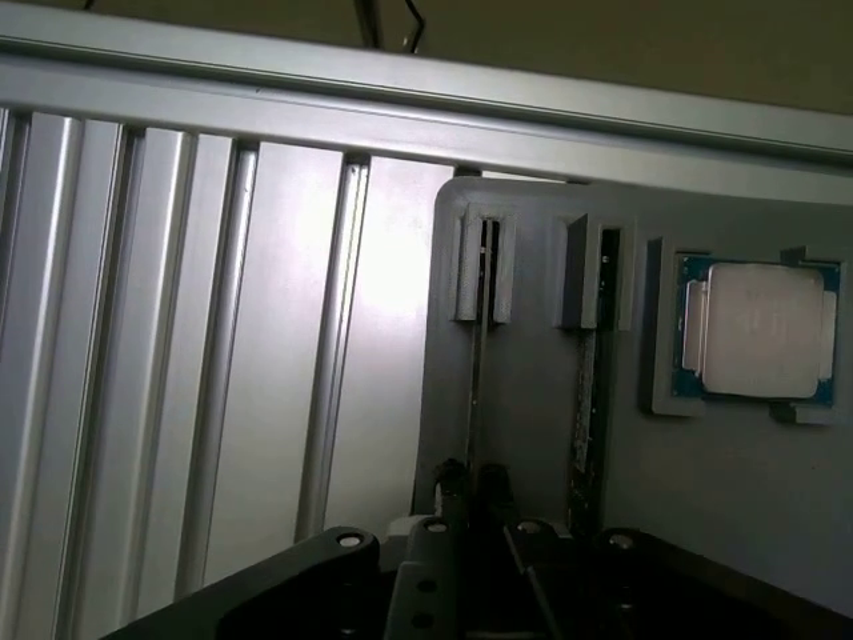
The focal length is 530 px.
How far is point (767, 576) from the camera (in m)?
0.183
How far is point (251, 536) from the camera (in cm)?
18.6
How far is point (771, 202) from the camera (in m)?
0.191
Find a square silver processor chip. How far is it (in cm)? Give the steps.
Pixel: (760, 320)
Endpoints: (684, 325), (833, 335)
Size in pixels = √((833 − 684)² + (335 − 325)²) = 149 px
Real size ≈ 5.0 cm
Depth = focal length × real size / size in pixels = 530 × 5.0 / 149 = 17.8 cm
